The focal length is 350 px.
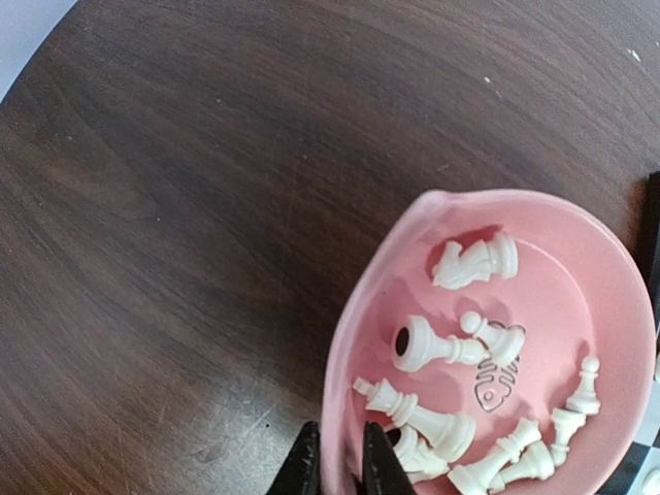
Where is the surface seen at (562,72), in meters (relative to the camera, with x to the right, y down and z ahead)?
(0.125, -0.104, 0.148)

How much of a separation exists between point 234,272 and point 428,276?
0.076 m

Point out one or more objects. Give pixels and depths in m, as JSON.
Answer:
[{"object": "pink bowl", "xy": [608, 278], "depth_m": 0.108}]

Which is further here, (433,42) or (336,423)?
(433,42)

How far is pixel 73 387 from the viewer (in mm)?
129

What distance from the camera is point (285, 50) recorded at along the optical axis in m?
0.147

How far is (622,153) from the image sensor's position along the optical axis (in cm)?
14.3

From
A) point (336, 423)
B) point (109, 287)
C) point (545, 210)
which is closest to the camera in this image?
point (336, 423)

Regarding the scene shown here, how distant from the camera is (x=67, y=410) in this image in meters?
0.128

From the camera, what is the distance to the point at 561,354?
0.119 metres

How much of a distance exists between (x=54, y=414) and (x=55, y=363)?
2.9 cm

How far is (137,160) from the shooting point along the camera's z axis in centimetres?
14.1

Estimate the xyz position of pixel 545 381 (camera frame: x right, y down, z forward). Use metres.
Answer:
(0.084, 0.051, 0.119)

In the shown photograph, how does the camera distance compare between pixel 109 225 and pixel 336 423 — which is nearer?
pixel 336 423

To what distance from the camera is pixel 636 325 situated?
3.89 inches

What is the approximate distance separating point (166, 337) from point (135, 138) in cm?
9.6

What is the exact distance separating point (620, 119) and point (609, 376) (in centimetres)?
14.5

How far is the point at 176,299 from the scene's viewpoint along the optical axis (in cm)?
13.4
